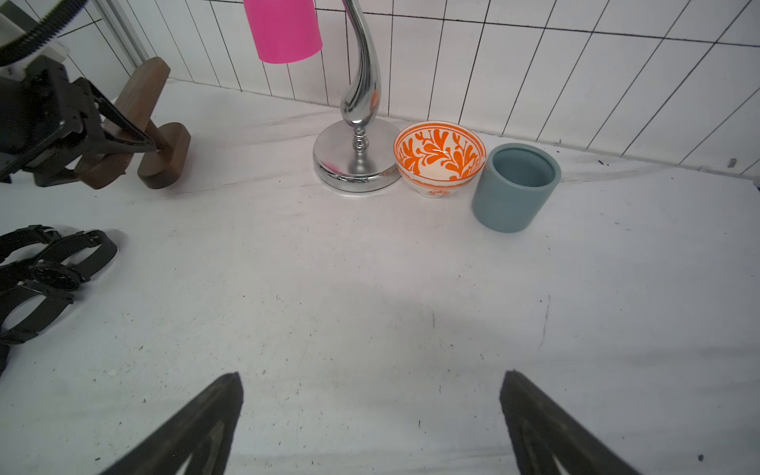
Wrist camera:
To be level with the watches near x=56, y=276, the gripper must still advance 170 millimetres.
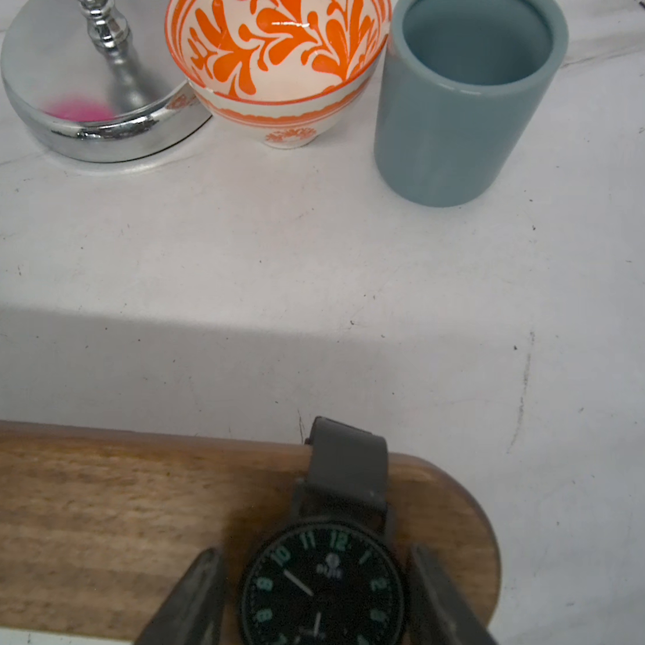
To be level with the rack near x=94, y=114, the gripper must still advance 203 millimetres.
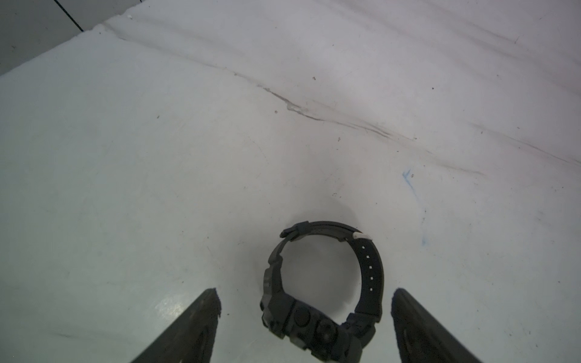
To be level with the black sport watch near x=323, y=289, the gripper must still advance 33 millimetres.
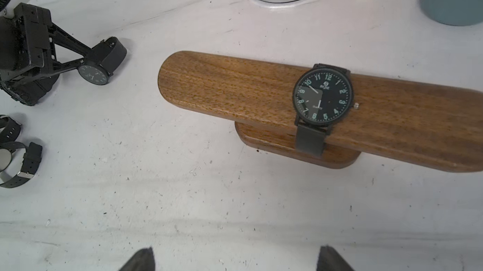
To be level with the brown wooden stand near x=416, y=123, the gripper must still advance 73 millimetres.
